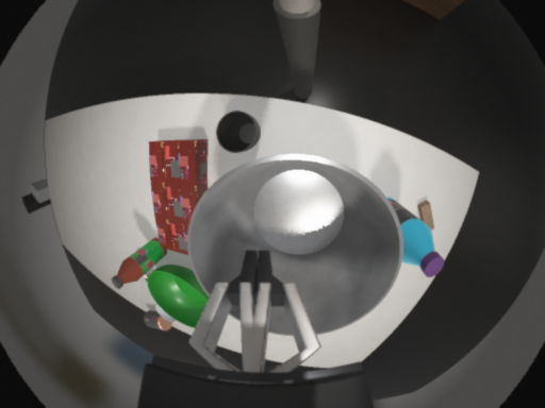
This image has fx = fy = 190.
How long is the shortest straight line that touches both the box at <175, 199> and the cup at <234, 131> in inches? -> 2
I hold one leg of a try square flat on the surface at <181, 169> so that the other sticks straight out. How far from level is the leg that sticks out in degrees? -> 90
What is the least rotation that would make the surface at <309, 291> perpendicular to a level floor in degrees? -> 11
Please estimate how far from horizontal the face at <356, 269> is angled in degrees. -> 80
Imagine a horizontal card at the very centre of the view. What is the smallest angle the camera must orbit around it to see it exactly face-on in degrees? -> 21
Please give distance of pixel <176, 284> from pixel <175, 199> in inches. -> 12
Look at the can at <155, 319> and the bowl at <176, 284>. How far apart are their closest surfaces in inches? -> 6
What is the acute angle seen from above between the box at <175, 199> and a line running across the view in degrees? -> 86
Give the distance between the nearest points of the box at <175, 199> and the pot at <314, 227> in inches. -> 3
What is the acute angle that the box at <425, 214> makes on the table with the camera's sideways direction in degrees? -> 60
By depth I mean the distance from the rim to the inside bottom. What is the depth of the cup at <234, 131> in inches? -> 3
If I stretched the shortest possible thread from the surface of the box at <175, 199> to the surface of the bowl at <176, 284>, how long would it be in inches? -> 2
